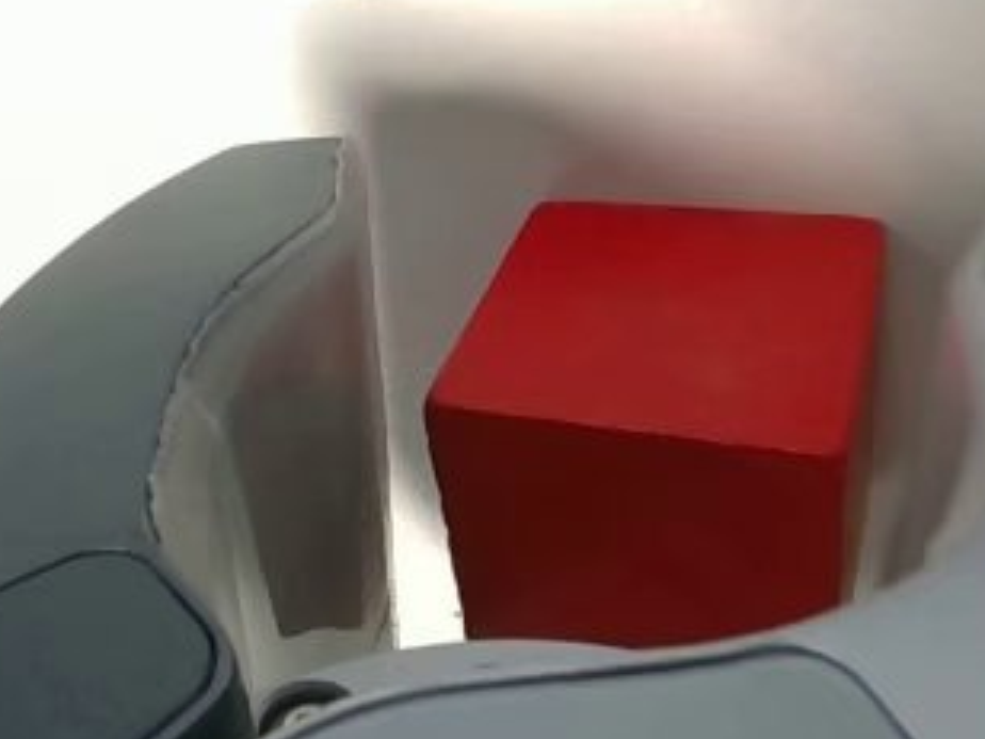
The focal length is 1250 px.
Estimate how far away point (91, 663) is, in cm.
6.9
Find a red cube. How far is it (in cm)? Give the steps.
Location: (650, 395)
Endpoints: (426, 412), (854, 439)
Span in pixels = sqrt((854 - 426)^2 + (439 - 412)^2) = 429 px
Physical span: about 3.9 cm
Distance = focal length * physical span / span in pixels = 1250 * 3.9 / 429 = 11.4 cm
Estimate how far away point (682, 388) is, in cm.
11.8
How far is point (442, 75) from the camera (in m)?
0.150
